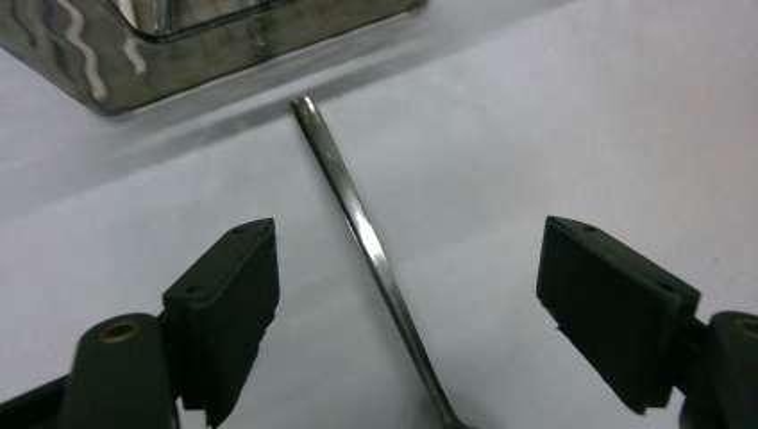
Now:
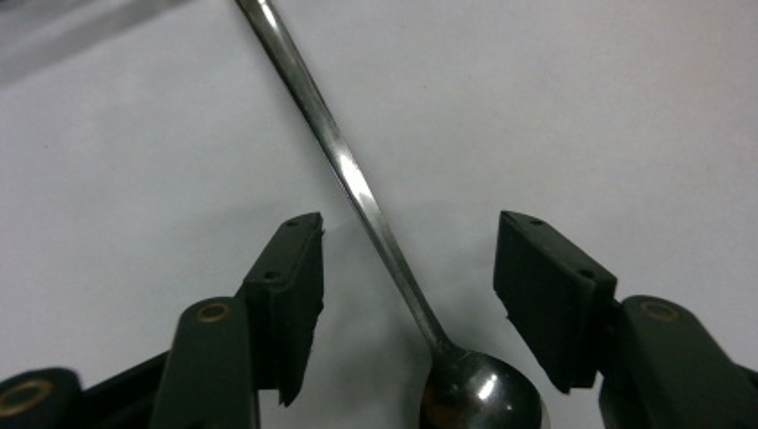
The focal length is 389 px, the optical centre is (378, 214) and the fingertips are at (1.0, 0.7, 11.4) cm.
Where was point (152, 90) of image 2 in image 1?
[227, 192]
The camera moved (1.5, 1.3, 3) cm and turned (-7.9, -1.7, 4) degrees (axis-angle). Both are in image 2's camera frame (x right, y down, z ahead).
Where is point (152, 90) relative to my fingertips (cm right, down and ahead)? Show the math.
Same point in image 1: (227, 192)
Lens distortion: small
Corrected for the turn = (227, 192) rotated by (7.9, 1.7, -4) degrees = (235, 148)
Shift in x = 235 - 152 = 83 px
Pixels from centre = 235 - 378 = -143 px
Depth = (focal length × move right - pixels from centre × move ahead) / shift = (389 × 1.5 - (-143) × 3) / 83 = (583.5 - (-429)) / 83 = 1012.5 / 83 = 12.2 cm
Right of the camera = (x - centre x) × depth / focal length = (152 - 378) × 12.2 / 389 = -7.1 cm
Down from the camera = (y - centre y) × depth / focal length = (90 - 214) × 12.2 / 389 = -3.9 cm
From the fingertips = (right, down, depth) - fingertips = (-7.1, -3.9, 12.2) - (1.0, 0.7, 11.4) = (-8.1, -4.6, 0.8) cm
Between the fingers? no
